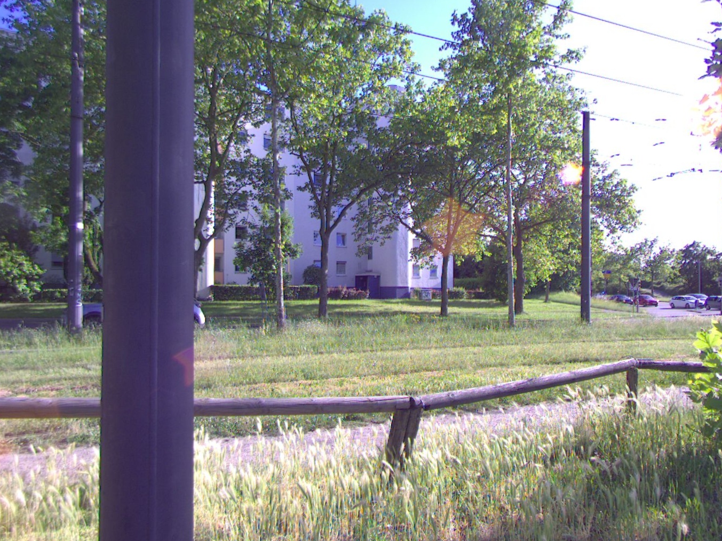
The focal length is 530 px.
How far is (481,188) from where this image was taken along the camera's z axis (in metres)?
37.4

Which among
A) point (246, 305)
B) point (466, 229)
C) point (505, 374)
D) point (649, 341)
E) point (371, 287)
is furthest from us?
point (371, 287)

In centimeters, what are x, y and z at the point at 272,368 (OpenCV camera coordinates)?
(-142, 151, 837)

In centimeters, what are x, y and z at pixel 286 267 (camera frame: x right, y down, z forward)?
(-622, -22, 4362)

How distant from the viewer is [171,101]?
1904 millimetres

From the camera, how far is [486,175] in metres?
30.7

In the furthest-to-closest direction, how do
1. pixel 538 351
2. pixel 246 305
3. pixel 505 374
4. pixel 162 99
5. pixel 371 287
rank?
1. pixel 371 287
2. pixel 246 305
3. pixel 538 351
4. pixel 505 374
5. pixel 162 99

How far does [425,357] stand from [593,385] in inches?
122

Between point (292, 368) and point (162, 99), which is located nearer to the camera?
point (162, 99)

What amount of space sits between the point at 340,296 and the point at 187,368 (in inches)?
1362

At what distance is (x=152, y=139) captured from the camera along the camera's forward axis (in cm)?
183

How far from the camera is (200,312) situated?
16.6 metres

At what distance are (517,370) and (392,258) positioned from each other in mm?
43189

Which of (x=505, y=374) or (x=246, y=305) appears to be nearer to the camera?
(x=505, y=374)

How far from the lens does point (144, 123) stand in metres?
1.82

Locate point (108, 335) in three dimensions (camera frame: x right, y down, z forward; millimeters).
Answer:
(-5115, 1275, 10560)

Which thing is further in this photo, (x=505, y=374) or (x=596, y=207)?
(x=596, y=207)

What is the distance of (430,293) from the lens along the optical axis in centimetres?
5349

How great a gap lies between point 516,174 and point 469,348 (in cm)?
2773

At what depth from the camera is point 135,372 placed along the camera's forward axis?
7533mm

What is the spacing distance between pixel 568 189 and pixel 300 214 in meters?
27.2

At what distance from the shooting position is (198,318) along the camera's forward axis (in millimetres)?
14039

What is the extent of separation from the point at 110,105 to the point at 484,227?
39.8 metres
